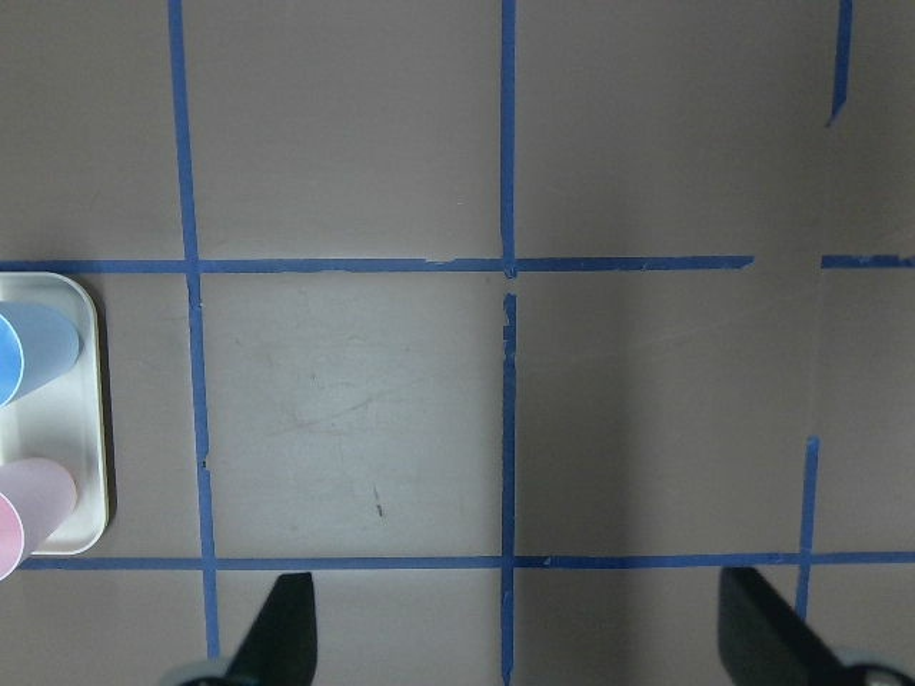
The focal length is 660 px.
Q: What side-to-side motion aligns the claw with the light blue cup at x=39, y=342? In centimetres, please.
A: Left by 29.9 centimetres
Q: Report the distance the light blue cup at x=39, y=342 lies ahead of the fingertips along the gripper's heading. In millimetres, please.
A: Approx. 288 millimetres
